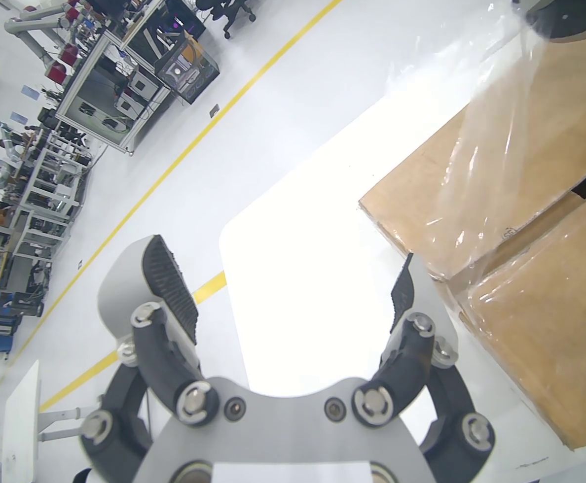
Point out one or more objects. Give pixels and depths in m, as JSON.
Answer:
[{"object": "box", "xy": [523, 203], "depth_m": 0.171}]

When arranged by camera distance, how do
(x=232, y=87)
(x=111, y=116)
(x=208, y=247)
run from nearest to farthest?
1. (x=208, y=247)
2. (x=232, y=87)
3. (x=111, y=116)

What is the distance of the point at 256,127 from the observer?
1718 millimetres

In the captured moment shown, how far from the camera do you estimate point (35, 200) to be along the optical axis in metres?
3.525

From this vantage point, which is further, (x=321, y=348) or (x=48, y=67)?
(x=48, y=67)

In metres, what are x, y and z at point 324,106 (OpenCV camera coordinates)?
(0.192, -0.815, 1.421)

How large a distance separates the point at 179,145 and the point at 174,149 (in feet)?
0.231

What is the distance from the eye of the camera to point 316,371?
1.248 ft

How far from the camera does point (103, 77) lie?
8.577ft

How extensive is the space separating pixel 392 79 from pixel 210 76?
1936 millimetres

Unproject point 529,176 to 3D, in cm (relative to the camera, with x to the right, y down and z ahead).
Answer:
(18.1, -5.0, 17.2)

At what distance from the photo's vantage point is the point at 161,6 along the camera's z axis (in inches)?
88.75

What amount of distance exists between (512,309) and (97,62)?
4.069 m

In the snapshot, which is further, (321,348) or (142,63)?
(142,63)

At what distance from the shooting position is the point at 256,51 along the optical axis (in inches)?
81.51

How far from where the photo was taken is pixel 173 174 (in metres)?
2.198

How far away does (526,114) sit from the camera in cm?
18.4

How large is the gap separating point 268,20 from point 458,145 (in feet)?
9.260
